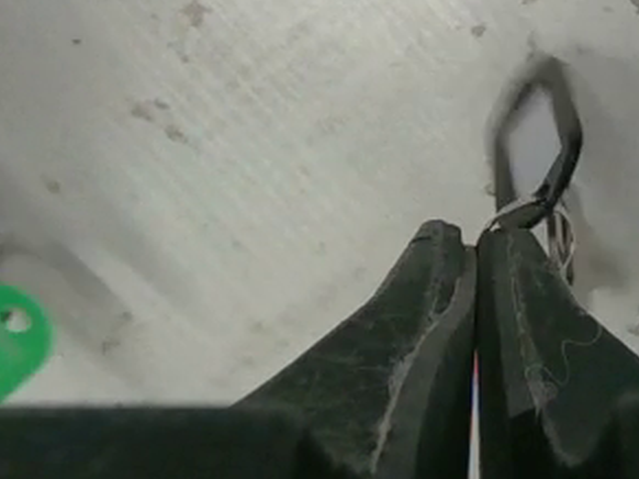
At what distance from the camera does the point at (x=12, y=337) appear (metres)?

0.24

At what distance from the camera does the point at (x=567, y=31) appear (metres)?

0.18

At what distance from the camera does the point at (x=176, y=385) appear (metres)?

0.25

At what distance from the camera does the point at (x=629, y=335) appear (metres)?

0.20

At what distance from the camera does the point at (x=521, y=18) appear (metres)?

0.18

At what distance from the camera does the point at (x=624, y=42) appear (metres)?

0.18

